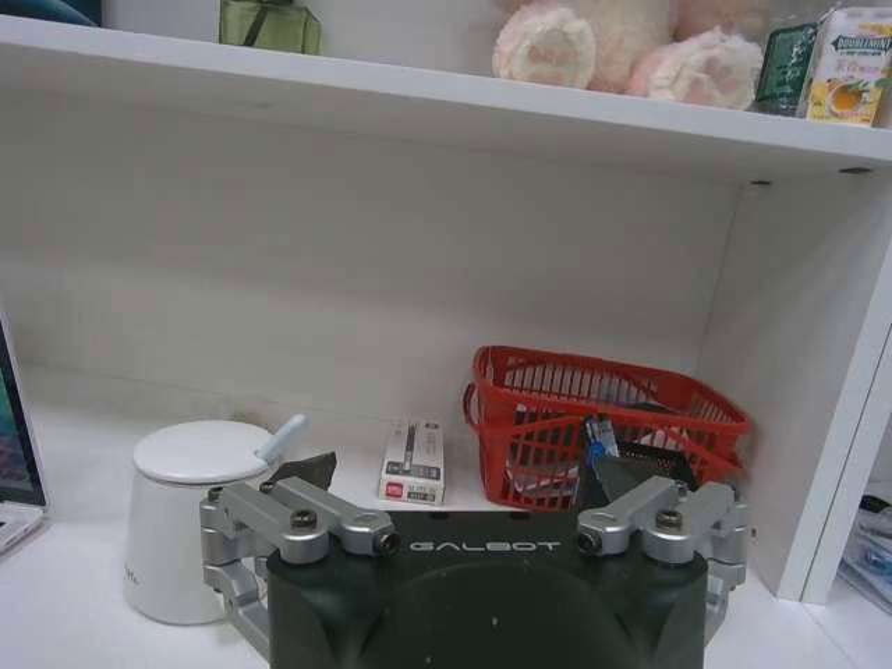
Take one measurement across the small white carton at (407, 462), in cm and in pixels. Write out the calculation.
True size ≈ 5.7 cm
Edge pixels: (382, 462), (442, 462)
Size in the image = 442 − 382 = 60 px
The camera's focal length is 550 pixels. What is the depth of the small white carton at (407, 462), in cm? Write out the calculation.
Depth = focal length × true size / size in the image = 550 × 5.7 / 60 = 52.2 cm
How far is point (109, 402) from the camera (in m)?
0.604
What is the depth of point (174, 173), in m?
0.614
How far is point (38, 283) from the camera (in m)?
0.656
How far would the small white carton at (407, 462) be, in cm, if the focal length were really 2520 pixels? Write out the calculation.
Depth = focal length × true size / size in the image = 2520 × 5.7 / 60 = 239.4 cm
